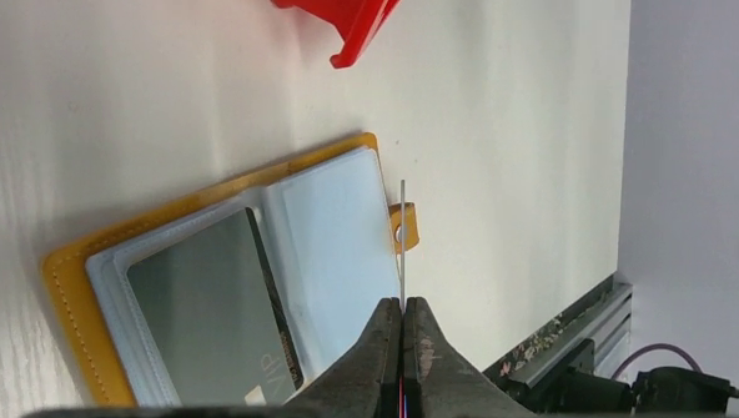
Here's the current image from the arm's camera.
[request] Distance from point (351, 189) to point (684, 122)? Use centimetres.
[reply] The distance from point (684, 122) to point (351, 189) is 60.9 centimetres.
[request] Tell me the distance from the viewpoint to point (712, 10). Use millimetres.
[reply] Measured from the camera, point (712, 10) is 640 millimetres away.
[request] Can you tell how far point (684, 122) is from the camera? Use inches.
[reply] The camera is separated from point (684, 122) by 26.6 inches.
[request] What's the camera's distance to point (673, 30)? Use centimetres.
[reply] The depth of point (673, 30) is 67.1 centimetres.
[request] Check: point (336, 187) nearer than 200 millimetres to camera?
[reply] No
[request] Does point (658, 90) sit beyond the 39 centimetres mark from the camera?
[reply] Yes
